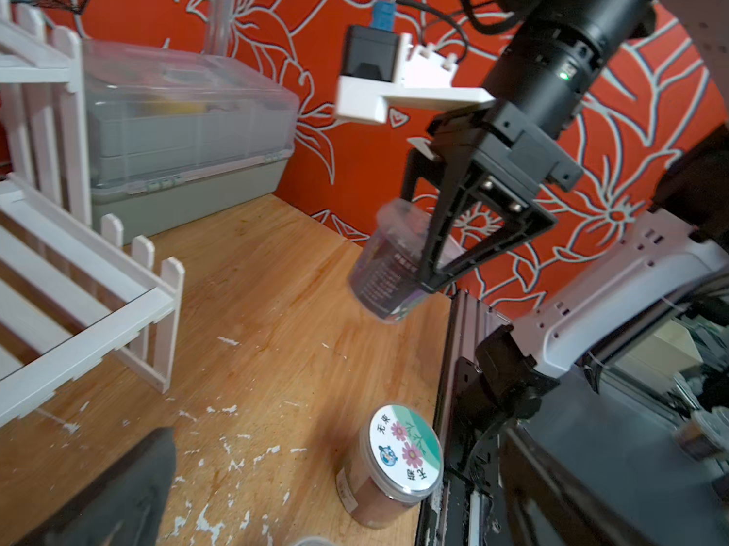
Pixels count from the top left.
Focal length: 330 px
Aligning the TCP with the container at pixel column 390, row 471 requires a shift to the right.
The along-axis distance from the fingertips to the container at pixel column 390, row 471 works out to 4.7 inches.
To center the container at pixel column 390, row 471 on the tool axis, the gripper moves 2.1 inches right and 8.1 inches down.
